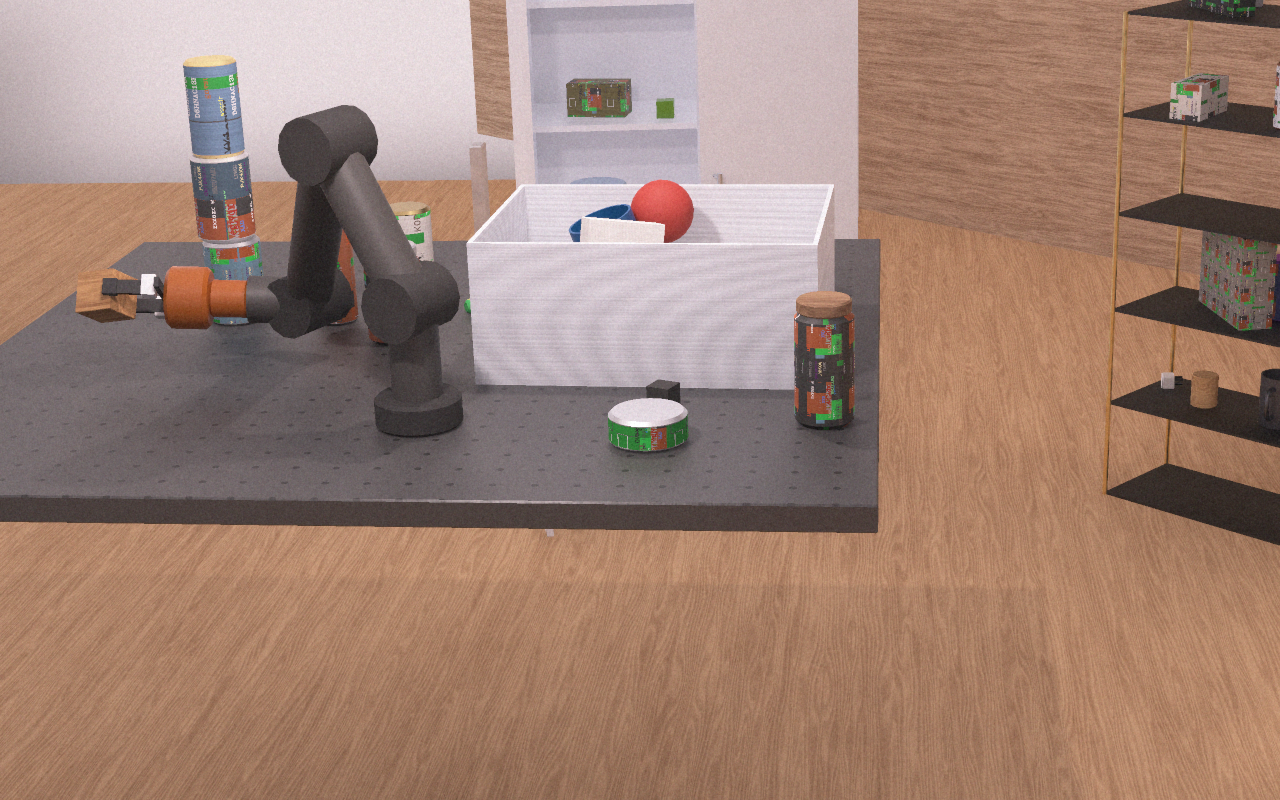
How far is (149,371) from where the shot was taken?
241.5 centimetres

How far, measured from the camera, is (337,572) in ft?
12.649

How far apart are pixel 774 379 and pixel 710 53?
1.729 metres

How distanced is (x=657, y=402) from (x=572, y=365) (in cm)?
19.7

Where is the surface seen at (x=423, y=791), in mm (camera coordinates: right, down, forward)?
(-332, 600, 3050)

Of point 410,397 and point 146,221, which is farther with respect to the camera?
point 146,221

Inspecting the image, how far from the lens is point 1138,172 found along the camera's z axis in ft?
18.722

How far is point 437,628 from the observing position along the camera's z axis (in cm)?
360.0

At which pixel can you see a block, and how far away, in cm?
(100,303), 235.7 cm

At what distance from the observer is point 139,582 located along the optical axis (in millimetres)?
3843

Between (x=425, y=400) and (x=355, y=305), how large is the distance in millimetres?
454

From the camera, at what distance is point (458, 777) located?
3.087 m

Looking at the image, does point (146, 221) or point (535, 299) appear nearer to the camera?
point (535, 299)

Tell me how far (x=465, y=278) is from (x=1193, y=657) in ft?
4.816

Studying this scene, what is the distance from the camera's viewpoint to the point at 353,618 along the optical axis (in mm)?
3653

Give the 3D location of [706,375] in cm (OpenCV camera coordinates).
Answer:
(7.6, -2.8, 227.7)

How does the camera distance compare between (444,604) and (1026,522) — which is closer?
(444,604)

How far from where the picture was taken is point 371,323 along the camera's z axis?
2.138 metres
